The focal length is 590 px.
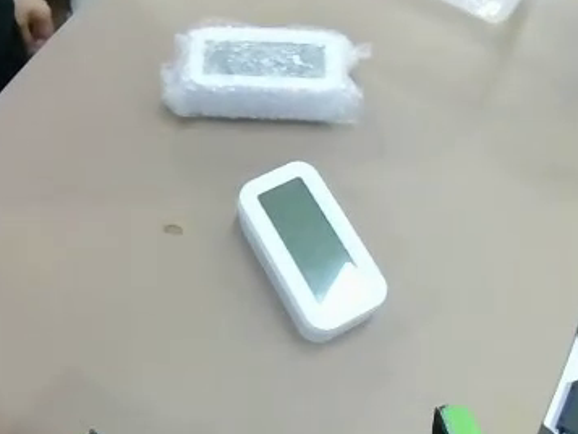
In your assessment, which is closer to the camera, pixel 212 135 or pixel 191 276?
pixel 191 276

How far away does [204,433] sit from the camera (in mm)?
424

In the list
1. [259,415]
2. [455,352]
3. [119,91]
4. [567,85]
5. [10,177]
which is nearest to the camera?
[259,415]

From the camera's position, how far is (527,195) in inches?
21.20

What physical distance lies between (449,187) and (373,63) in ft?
0.50

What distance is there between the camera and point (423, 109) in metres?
0.57

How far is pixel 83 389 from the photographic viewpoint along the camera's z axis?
1.408 feet

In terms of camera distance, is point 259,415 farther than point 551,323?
No

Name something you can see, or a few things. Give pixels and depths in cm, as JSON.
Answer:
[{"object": "unwrapped clock", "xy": [313, 246], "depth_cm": 44.8}]

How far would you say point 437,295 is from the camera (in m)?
0.49

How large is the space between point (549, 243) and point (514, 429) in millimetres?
178

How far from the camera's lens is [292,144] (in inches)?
21.18

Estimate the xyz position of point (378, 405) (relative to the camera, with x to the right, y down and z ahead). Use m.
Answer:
(0.073, 0.148, 0.445)

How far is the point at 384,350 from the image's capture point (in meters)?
0.46

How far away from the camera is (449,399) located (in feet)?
1.48

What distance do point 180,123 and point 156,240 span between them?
12.0 cm

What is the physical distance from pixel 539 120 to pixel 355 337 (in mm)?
313

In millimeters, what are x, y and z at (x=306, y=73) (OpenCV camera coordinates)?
(17, -128, 511)
